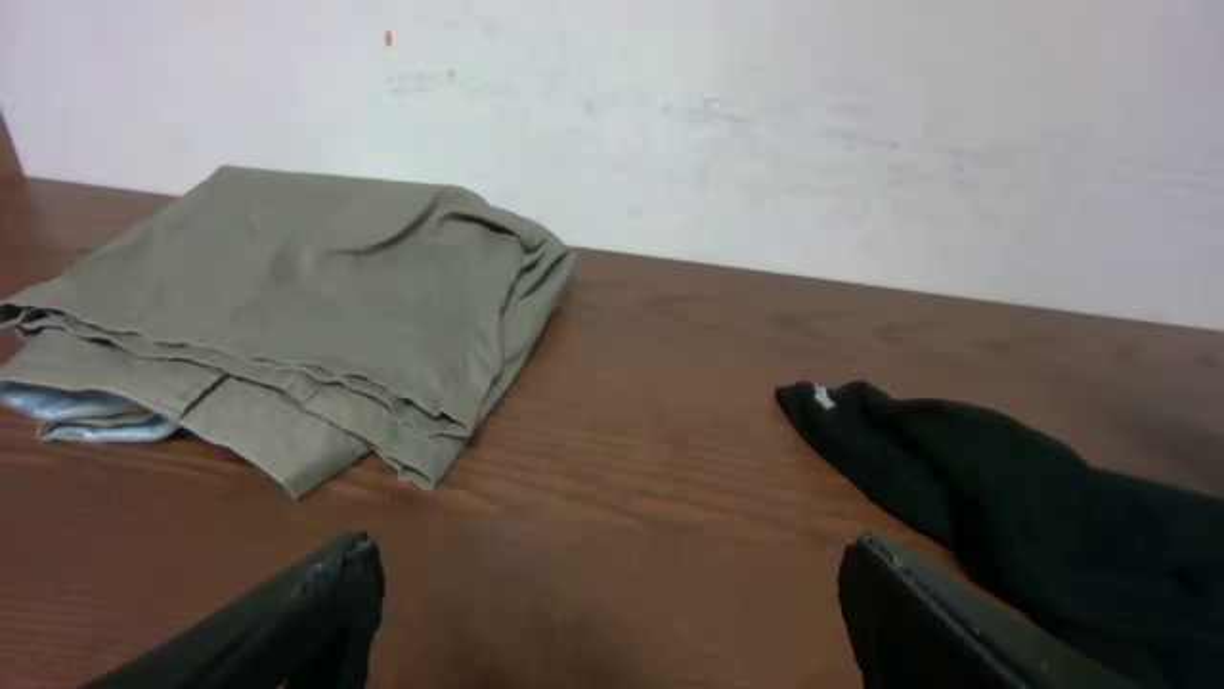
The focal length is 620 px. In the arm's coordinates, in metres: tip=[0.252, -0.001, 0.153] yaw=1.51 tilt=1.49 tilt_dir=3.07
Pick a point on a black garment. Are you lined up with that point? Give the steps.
Black garment: at (1012, 517)
Where the gripper would land, going straight down: below the image
Error right in the image ≈ 0.239 m
Error up in the image ≈ 0.175 m
Image right, in the arm's axes = (cos(yaw), sin(yaw)) = (cos(1.51), sin(1.51)) = (0.061, 0.998)
Image up, in the arm's axes = (-sin(yaw), cos(yaw)) = (-0.998, 0.061)
Move = error right · image right + error up · image up = 0.239 · (0.061, 0.998) + 0.175 · (-0.998, 0.061) = (-0.160, 0.249) m
Goal = tip + move = (0.252, -0.001) + (-0.160, 0.249) = (0.092, 0.248) m
Distance to move = √((-0.160)² + 0.249²) = 0.296 m
Lined up (within 0.02 m)? 0.296 ≥ 0.02, so no
